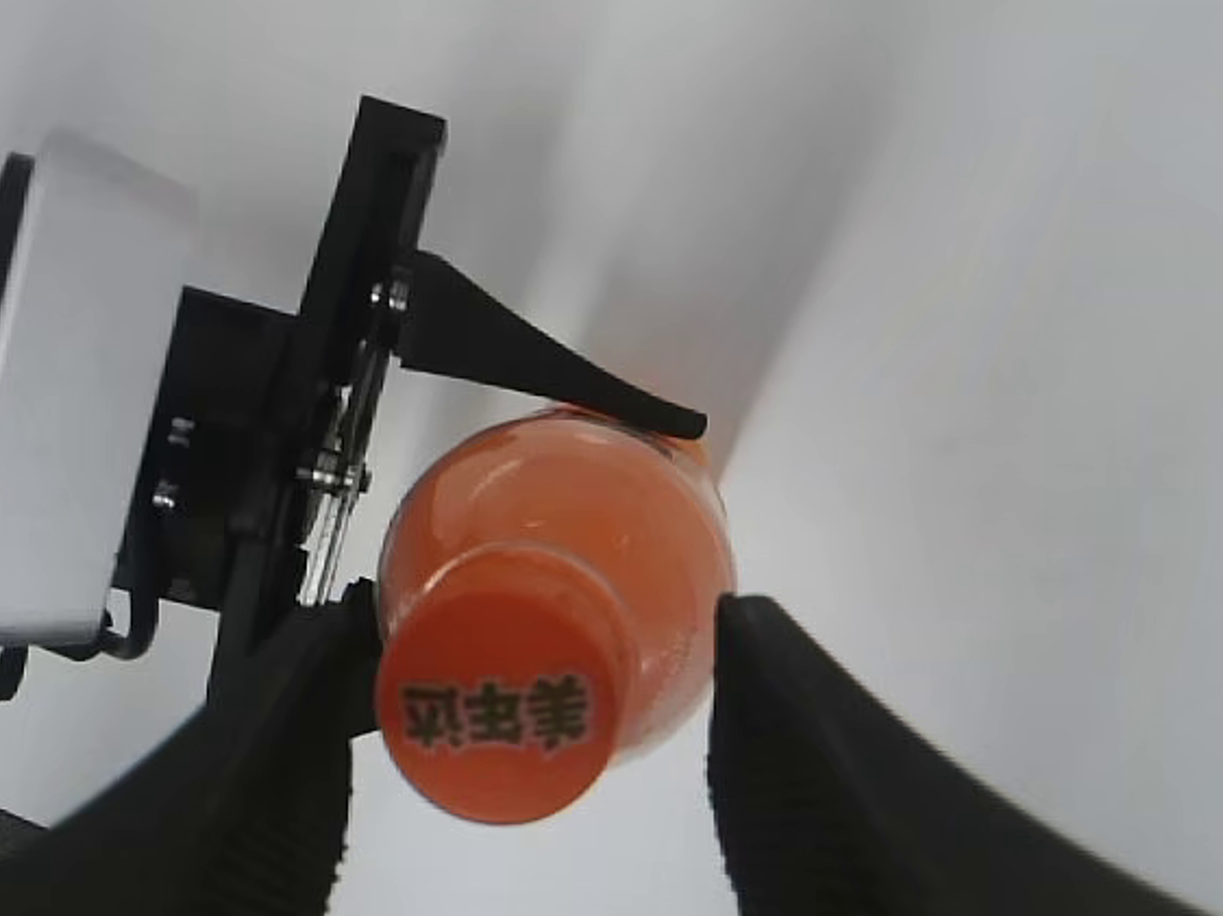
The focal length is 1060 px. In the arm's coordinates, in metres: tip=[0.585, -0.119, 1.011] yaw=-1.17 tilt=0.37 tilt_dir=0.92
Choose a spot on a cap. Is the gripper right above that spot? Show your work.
Cap: pixel (497, 708)
Where the gripper would land: (535, 677)
Gap right in the image: about -0.005 m
Gap up in the image: about -0.003 m
Image right, in the arm's axes = (cos(yaw), sin(yaw)) = (cos(-1.17), sin(-1.17)) = (0.390, -0.921)
Image up, in the arm's axes = (-sin(yaw), cos(yaw)) = (0.921, 0.390)
Move = gap right * image right + gap up * image up = -0.005 * (0.390, -0.921) + (-0.003) * (0.921, 0.390) = (-0.005, 0.003) m
New position = tip + move = (0.585, -0.119) + (-0.005, 0.003) = (0.580, -0.116) m
Length of the move = sqrt((-0.005)^2 + 0.003^2) = 0.006 m
Lined up (within 0.02 m)? 0.006 < 0.02, so yes
